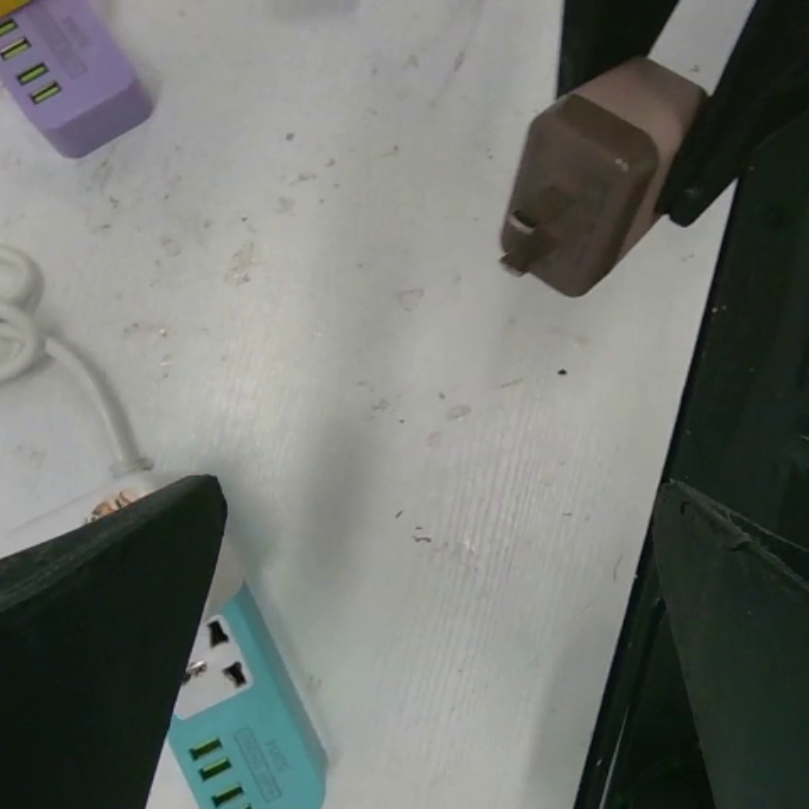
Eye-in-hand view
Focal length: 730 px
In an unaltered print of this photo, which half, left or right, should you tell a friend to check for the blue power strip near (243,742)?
left
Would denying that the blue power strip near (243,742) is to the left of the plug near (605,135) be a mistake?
yes
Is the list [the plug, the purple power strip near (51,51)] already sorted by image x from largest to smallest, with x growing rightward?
yes
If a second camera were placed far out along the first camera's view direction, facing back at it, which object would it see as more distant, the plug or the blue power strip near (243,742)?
the plug
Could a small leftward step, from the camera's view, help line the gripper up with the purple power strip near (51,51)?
yes
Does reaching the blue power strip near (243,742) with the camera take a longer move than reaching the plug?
yes
